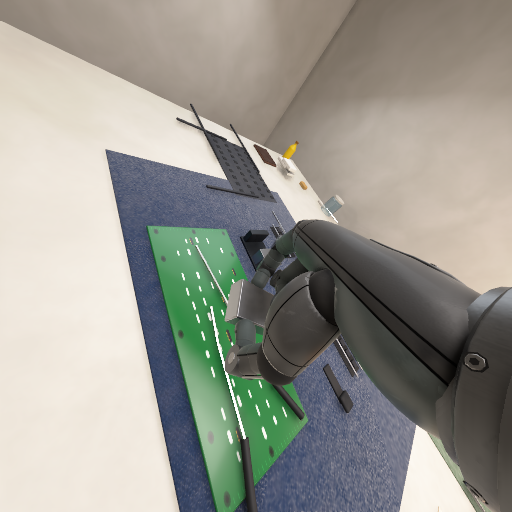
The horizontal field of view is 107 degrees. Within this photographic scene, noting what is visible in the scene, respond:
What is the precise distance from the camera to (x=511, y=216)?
4.160ft

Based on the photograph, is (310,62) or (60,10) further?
(310,62)

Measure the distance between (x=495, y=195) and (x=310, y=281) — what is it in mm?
2086

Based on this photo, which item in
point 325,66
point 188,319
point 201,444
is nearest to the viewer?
point 201,444

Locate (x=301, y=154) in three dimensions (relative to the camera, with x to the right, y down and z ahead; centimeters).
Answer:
(57.1, -127.4, 236.8)

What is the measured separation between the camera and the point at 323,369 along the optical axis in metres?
0.69

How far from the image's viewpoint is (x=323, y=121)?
213.9 centimetres

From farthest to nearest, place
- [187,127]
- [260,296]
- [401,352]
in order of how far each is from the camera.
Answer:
1. [187,127]
2. [260,296]
3. [401,352]

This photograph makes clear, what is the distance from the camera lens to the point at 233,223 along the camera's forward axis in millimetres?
855

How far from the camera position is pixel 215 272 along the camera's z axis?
642 millimetres

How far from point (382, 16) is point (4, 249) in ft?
9.83

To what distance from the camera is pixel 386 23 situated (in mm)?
1674

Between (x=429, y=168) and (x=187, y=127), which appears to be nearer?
(x=187, y=127)

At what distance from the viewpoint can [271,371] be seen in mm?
104

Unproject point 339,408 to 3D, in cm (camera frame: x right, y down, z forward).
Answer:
(28.3, 51.8, 64.0)

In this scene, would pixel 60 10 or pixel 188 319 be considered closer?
pixel 188 319

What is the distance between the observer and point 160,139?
2.929 feet

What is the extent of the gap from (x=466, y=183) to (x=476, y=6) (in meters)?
1.20

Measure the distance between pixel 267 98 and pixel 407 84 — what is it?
1396mm

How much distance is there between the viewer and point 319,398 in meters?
0.62

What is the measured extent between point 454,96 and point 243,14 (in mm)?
1816

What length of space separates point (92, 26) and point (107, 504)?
8.087ft

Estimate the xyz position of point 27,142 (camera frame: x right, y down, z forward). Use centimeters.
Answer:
(-64.5, -32.0, 53.2)
